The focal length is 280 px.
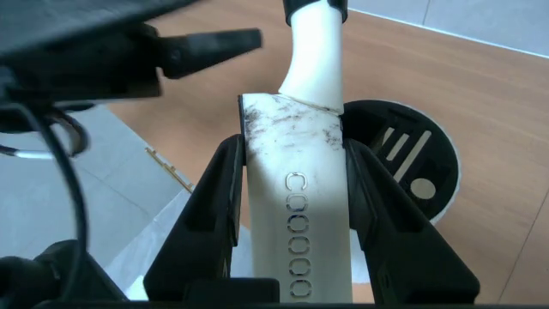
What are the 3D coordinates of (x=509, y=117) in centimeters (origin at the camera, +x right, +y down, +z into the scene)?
(39.9, -6.0, 47.5)

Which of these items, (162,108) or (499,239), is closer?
(499,239)

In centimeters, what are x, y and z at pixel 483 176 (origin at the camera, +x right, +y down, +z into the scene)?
(31.8, 3.6, 42.6)

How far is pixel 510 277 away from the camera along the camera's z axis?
1.132 feet

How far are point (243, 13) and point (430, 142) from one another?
78.4 centimetres

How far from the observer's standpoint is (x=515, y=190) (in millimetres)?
404

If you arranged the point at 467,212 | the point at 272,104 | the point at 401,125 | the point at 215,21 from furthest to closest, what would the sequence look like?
1. the point at 215,21
2. the point at 467,212
3. the point at 401,125
4. the point at 272,104

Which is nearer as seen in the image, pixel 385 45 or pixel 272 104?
pixel 272 104

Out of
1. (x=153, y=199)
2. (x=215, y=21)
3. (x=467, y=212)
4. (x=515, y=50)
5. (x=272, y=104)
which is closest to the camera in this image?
(x=272, y=104)

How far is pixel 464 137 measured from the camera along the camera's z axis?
1.544ft

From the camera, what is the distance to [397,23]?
2.236ft

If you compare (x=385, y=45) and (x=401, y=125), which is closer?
(x=401, y=125)

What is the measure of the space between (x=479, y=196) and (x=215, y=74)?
60.1 cm

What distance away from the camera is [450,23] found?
588 millimetres

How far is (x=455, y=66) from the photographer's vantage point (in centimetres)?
56.7

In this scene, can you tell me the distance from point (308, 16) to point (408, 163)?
0.601 ft

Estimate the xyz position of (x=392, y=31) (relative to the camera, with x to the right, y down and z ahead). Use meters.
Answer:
(0.283, -0.289, 0.671)

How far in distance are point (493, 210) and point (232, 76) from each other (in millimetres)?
575

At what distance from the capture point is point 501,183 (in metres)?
0.41

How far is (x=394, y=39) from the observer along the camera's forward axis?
0.66 meters

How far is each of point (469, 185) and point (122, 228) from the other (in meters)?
1.54

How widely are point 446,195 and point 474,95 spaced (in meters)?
0.38

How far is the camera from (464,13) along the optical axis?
21.75 inches
